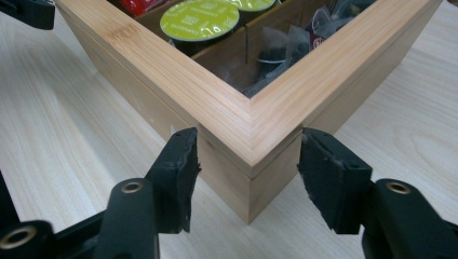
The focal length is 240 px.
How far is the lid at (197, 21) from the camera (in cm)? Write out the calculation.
Physical span ≈ 5.3 cm
Edge pixels: (160, 21), (238, 21)
Apparent span = 238 − 160 = 78 px
Depth = focal length × physical span ÷ apparent span = 240 × 5.3 ÷ 78 = 16.3 cm
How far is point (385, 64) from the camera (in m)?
0.174
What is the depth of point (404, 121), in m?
0.198
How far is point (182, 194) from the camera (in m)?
0.072
